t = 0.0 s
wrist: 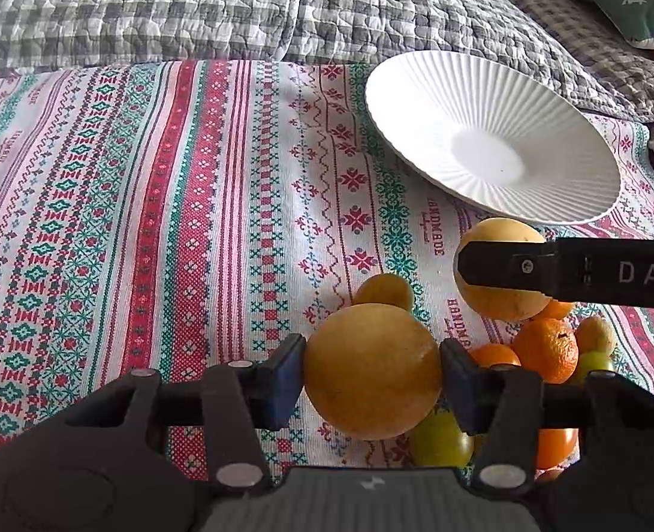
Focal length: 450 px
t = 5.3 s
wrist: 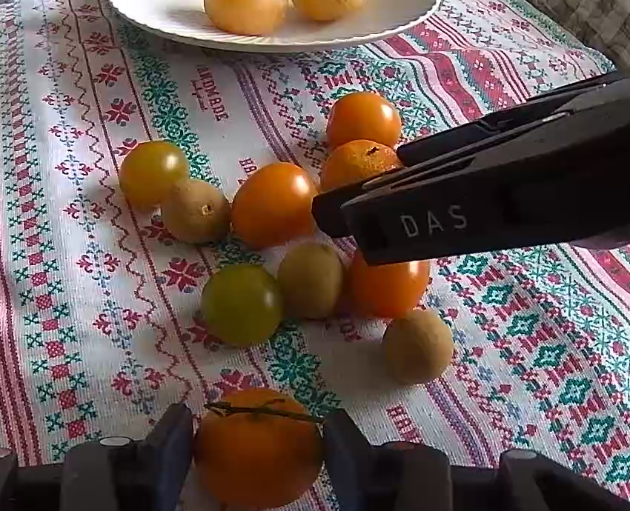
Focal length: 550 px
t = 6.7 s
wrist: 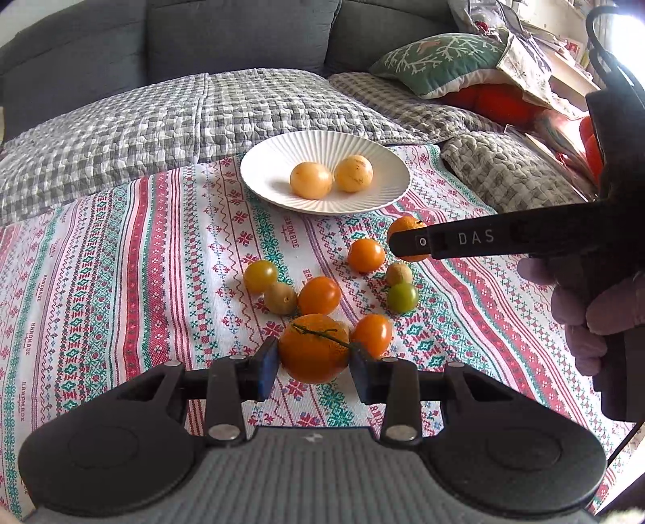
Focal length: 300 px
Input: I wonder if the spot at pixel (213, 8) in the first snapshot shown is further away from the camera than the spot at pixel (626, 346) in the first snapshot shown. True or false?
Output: true
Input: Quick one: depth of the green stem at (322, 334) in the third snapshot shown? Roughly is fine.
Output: 0.14 metres
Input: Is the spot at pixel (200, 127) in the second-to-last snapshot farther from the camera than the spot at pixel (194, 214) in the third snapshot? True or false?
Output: false
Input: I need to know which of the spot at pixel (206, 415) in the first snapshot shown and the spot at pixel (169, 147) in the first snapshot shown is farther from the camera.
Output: the spot at pixel (169, 147) in the first snapshot shown
